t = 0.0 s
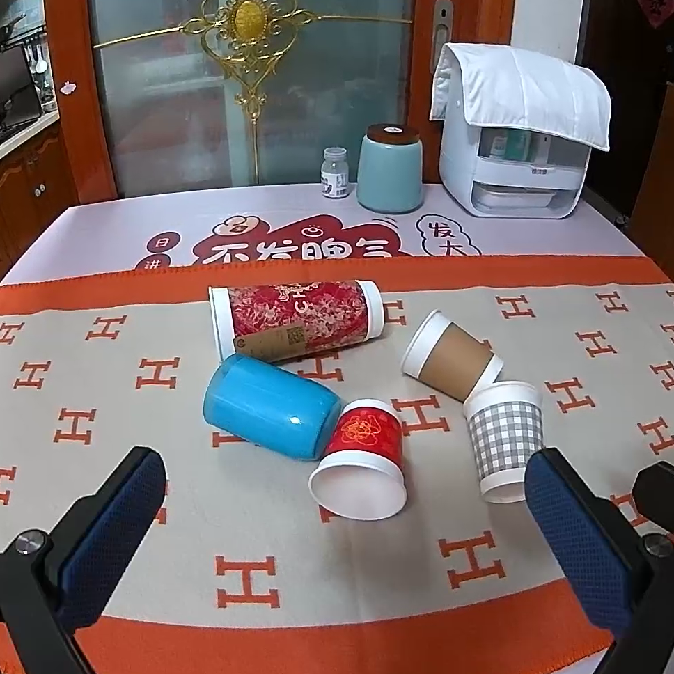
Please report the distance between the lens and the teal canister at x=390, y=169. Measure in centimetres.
The distance between the lens and the teal canister at x=390, y=169 is 66.3 cm.
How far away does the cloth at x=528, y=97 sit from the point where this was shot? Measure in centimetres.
The cloth at x=528, y=97 has a depth from the camera of 55.6 cm.
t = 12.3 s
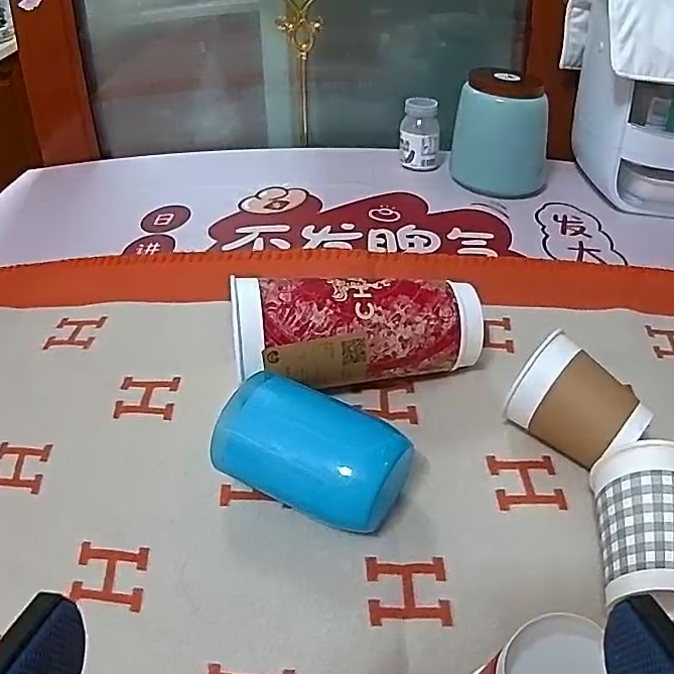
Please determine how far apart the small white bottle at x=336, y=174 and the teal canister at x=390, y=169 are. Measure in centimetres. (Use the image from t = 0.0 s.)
The small white bottle at x=336, y=174 and the teal canister at x=390, y=169 are 11.3 cm apart.
